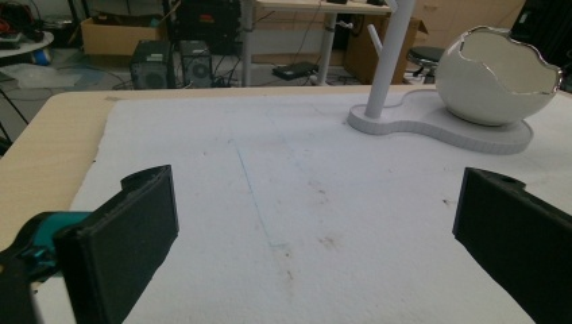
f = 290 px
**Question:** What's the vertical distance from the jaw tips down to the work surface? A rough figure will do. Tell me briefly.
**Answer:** I'd estimate 10 cm.

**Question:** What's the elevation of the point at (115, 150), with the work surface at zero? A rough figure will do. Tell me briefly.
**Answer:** Its height is 0 cm.

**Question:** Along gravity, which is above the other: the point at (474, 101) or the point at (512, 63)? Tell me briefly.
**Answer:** The point at (512, 63) is higher.

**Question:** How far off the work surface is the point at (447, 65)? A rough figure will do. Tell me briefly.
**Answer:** It's 7 cm up.

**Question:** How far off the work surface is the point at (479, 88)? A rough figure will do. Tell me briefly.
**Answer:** Its height is 6 cm.

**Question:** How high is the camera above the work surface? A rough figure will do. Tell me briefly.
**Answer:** The camera is at 17 cm.

